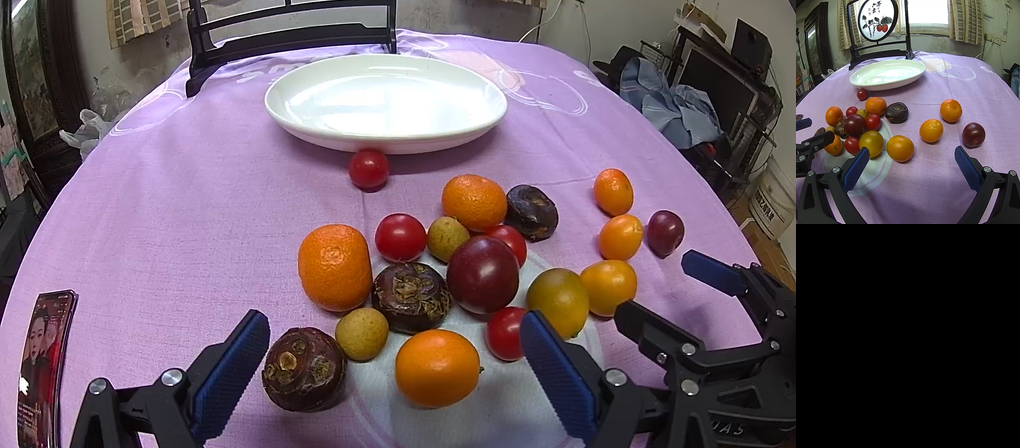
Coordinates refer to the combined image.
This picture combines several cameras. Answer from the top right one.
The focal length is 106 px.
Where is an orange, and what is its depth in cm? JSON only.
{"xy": [900, 148], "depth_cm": 12.7}
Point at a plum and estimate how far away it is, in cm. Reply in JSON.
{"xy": [973, 134], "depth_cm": 13.6}
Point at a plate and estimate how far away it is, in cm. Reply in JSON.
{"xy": [888, 75], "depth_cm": 34.8}
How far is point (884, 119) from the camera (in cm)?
20.5
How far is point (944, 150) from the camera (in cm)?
15.5
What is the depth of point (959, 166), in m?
0.10
